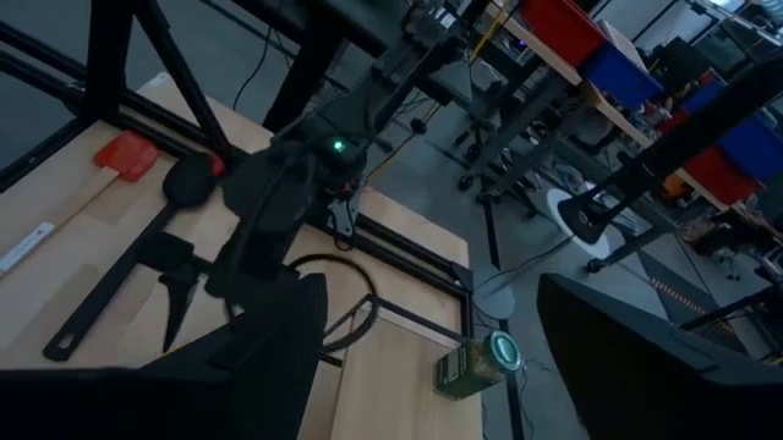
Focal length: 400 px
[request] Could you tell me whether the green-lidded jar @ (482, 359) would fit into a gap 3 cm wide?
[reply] no
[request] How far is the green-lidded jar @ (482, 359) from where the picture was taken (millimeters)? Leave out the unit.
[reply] 432
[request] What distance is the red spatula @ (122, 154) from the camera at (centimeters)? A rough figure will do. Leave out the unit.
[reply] 60
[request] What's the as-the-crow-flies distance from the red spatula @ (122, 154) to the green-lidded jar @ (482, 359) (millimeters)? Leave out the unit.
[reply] 589
